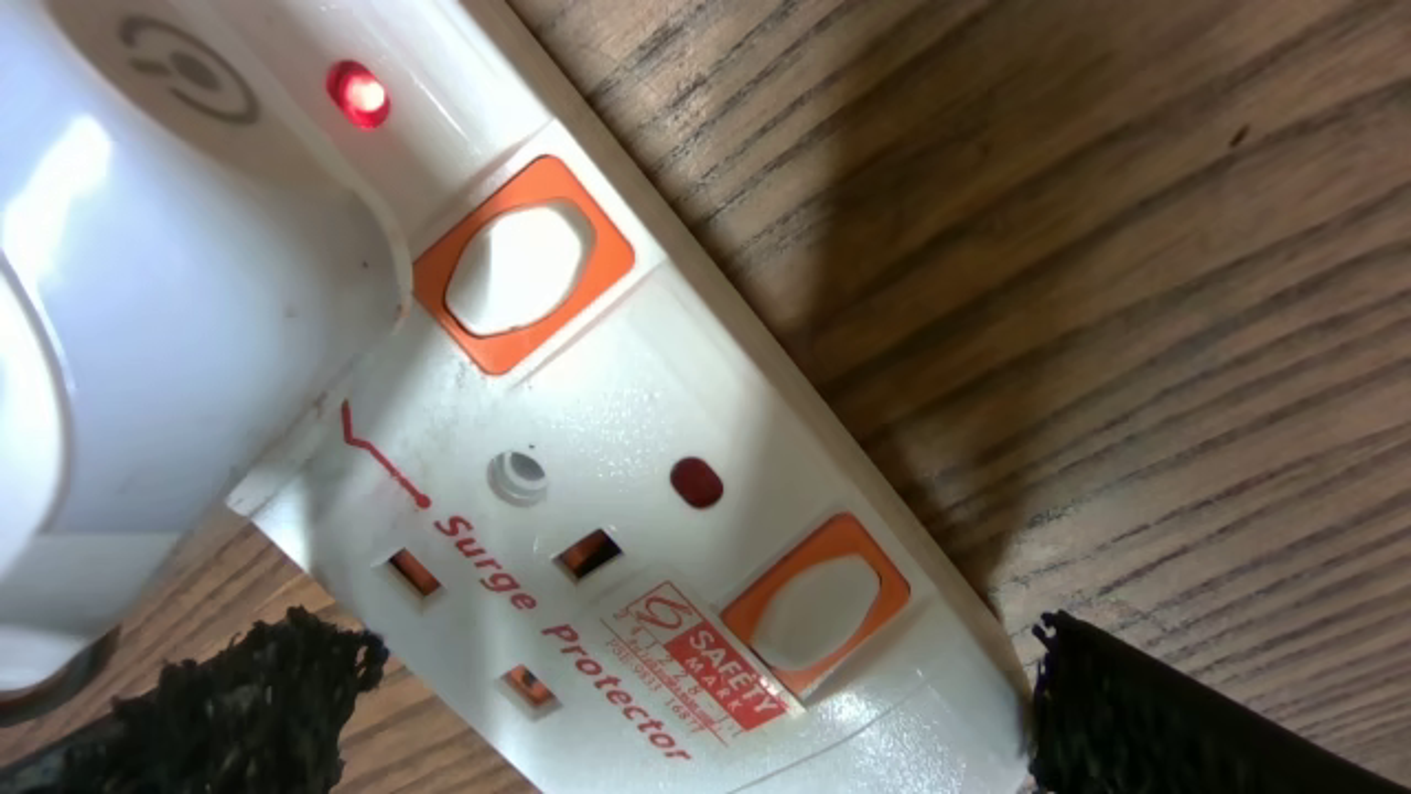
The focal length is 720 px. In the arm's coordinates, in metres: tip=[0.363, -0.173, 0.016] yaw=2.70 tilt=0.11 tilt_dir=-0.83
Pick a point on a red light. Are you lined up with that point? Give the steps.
Red light: pixel (356, 87)
Where the gripper would land: (698, 656)
Offset right in the image ≈ -0.035 m
Offset up in the image ≈ 0.070 m
Image right, in the arm's axes = (cos(yaw), sin(yaw)) = (cos(2.70), sin(2.70)) = (-0.904, 0.427)
Image up, in the arm's axes = (-sin(yaw), cos(yaw)) = (-0.427, -0.904)
Move = offset right × image right + offset up × image up = -0.035 × (-0.904, 0.427) + 0.070 × (-0.427, -0.904) = (0.002, -0.078) m
Target = tip + move = (0.363, -0.173) + (0.002, -0.078) = (0.365, -0.251) m
Distance to move = √(0.002² + (-0.078)²) = 0.078 m
Lined up (within 0.02 m)? 0.078 ≥ 0.02, so no
